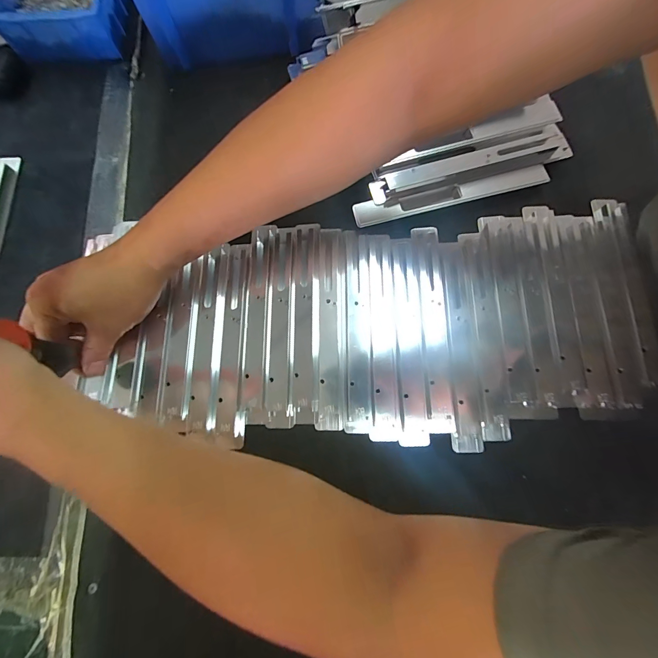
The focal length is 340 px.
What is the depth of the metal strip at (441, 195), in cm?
36.4
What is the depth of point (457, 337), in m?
0.324
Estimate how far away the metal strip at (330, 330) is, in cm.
33.7
